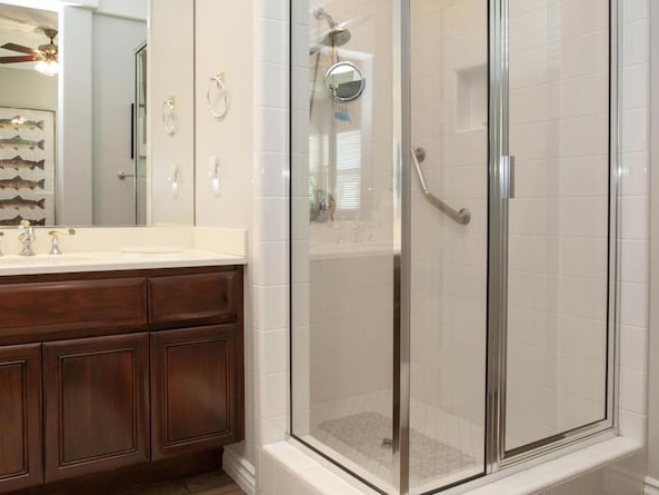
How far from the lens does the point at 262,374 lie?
194 centimetres

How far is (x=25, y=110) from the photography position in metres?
2.14

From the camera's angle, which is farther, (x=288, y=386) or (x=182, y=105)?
(x=182, y=105)

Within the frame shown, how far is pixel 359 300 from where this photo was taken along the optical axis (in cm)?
205

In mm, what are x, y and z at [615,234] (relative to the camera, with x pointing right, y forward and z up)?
(1045, 2053, 49)

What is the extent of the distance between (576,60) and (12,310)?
2.09 metres

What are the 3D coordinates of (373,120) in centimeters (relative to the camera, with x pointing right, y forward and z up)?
(16, 196, 44)

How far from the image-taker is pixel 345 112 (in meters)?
2.09

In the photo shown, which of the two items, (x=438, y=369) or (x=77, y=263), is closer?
(x=77, y=263)

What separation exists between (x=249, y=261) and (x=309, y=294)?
0.25m

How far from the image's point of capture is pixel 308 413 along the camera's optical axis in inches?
78.0

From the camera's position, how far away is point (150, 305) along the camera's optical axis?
74.0 inches

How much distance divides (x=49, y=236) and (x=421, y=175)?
4.82ft

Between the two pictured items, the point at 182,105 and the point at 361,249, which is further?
the point at 182,105

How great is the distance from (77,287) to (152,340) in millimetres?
306

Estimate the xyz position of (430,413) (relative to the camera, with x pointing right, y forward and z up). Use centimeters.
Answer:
(37, 204, -61)

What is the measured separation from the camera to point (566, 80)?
6.82ft

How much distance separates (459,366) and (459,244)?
463 mm

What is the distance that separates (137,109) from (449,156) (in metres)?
1.34

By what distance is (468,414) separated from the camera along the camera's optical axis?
1978 millimetres

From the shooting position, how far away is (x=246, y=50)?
6.46ft
